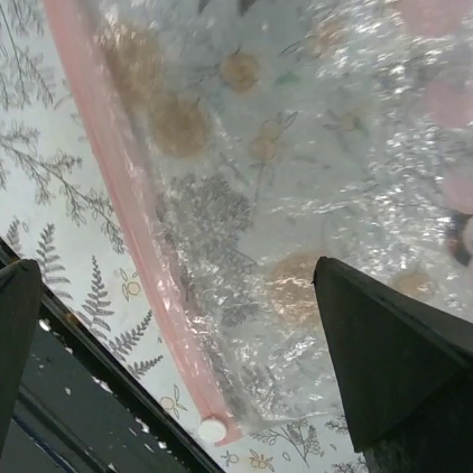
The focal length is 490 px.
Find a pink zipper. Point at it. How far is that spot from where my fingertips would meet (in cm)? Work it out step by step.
Where the fingertips would meet: pixel (176, 269), depth: about 14.9 cm
Pink zipper: pixel (103, 117), depth: about 24.5 cm
Ahead = object depth - fingertip depth = 24.5 - 14.9 = 9.6 cm
Right of the fingertips: about -3.7 cm
Down from the fingertips: about -6.5 cm
Total distance = sqrt(ahead^2 + right^2 + down^2) = sqrt(9.6^2 + (-3.7)^2 + (-6.5)^2) = 12.2 cm
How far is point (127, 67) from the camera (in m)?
0.24
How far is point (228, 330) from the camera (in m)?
0.27
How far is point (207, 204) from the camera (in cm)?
24.9
